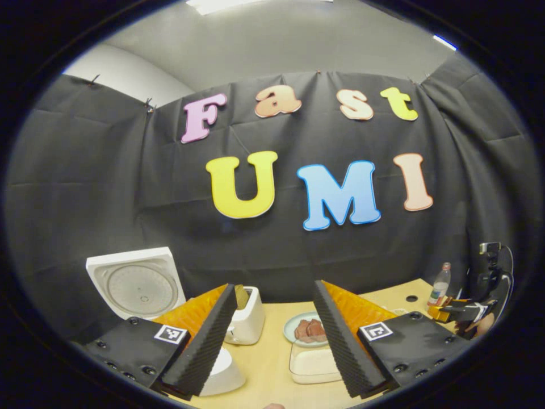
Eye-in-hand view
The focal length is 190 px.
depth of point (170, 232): 90.7 centimetres
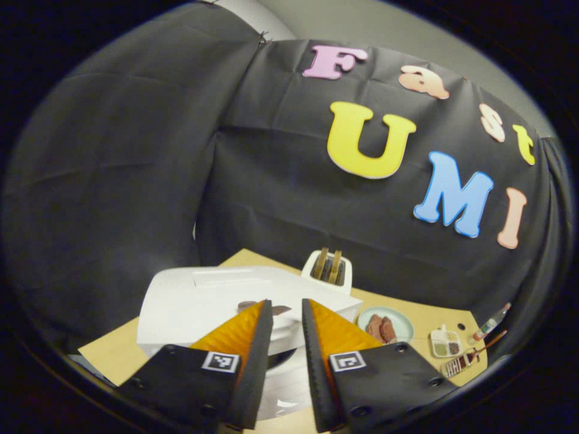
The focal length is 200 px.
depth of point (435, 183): 61.9 centimetres
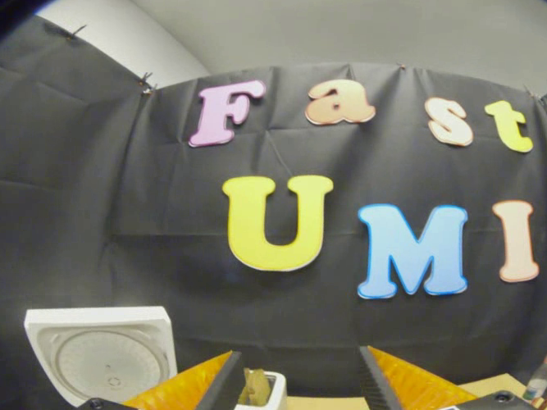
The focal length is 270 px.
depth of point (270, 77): 104.7 centimetres
